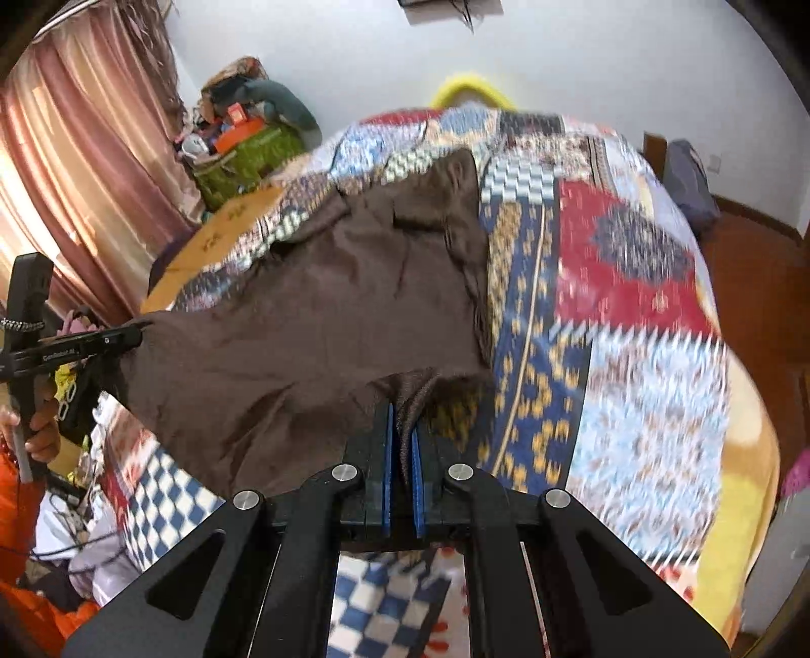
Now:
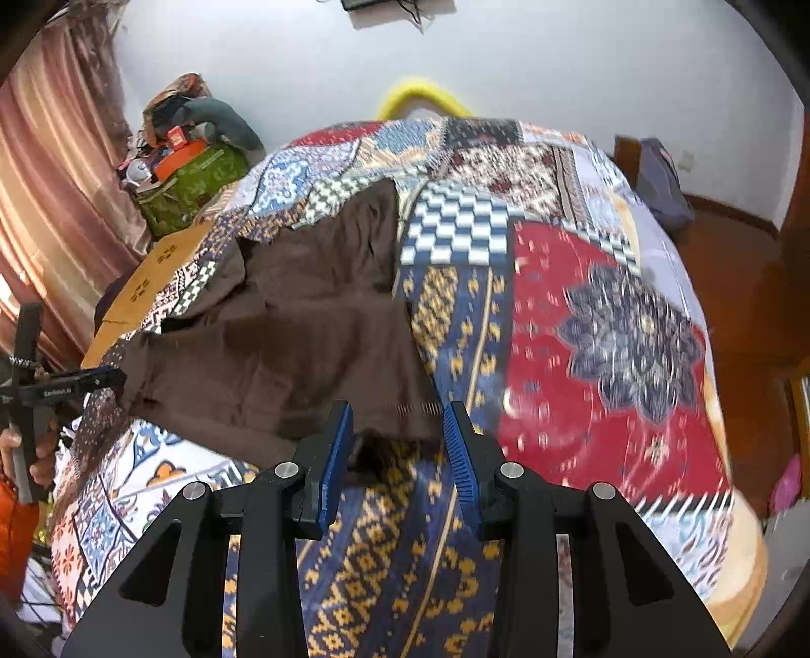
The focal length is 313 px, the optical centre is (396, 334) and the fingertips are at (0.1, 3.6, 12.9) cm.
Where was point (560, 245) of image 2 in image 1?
[590, 195]
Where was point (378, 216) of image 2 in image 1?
[461, 171]
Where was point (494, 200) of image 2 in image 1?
[545, 166]
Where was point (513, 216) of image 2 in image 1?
[557, 178]
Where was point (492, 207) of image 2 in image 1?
[543, 171]
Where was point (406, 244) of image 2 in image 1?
[483, 190]
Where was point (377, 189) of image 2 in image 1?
[458, 154]
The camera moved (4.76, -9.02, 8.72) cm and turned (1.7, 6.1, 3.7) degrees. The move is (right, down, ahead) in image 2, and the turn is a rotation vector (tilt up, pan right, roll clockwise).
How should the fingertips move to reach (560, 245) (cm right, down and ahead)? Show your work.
In image 1: (590, 195)
Lens distortion: too large to triangulate
Depth by eye ≈ 20.7 cm
Right of the camera ≈ 12.5 cm
Down from the camera ≈ -6.8 cm
From the fingertips = (right, down, depth) − fingertips = (12.5, -6.8, 20.7) − (0.1, 3.6, 12.9) = (12.4, -10.4, 7.8) cm
Between the fingers? no
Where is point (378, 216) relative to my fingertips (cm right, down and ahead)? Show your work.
In image 1: (461, 171)
Lens distortion: too large to triangulate
Depth by eye ≈ 27.8 cm
Right of the camera ≈ -1.7 cm
Down from the camera ≈ -11.1 cm
From the fingertips = (right, down, depth) − fingertips = (-1.7, -11.1, 27.8) − (0.1, 3.6, 12.9) = (-1.8, -14.7, 14.9) cm
Between the fingers? no
